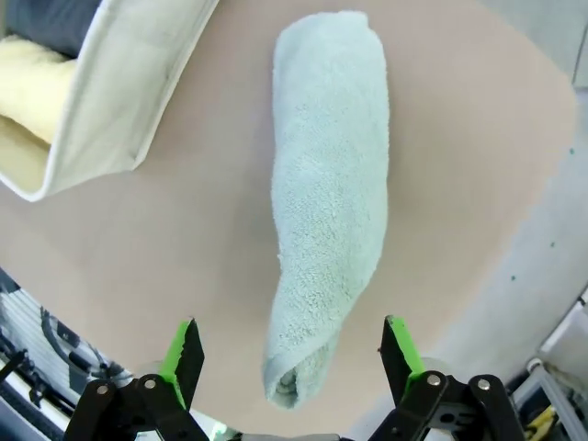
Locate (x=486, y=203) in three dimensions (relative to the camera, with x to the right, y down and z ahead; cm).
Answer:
(18.5, -2.3, 28.4)

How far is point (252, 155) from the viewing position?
297 millimetres

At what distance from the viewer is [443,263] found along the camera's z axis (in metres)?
0.307

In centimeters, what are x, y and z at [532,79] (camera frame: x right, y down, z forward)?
(23.1, -14.4, 24.0)

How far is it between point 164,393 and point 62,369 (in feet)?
2.872

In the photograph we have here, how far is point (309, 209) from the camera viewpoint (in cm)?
15.4

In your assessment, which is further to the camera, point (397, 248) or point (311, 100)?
point (397, 248)

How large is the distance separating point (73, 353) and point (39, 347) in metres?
0.162

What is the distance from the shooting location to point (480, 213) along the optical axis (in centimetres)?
28.8

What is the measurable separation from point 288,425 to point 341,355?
0.504 feet

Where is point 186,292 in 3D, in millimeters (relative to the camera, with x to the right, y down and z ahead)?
(-120, 72, 353)

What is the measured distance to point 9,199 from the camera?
352 millimetres

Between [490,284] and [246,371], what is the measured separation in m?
1.275

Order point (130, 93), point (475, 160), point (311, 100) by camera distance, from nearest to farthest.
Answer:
point (311, 100)
point (130, 93)
point (475, 160)

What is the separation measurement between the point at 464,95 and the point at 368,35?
104 millimetres

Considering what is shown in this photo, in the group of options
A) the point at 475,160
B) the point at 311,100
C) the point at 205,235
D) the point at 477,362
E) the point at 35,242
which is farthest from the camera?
the point at 477,362

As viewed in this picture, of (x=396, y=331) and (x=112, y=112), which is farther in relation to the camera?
(x=112, y=112)

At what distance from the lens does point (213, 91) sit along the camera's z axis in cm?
28.2

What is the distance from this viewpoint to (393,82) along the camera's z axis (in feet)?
0.860

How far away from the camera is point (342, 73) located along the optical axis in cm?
20.1

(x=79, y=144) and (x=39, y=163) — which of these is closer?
(x=79, y=144)

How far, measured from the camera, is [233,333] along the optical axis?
1.191 ft

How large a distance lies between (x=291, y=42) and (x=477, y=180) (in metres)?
0.206
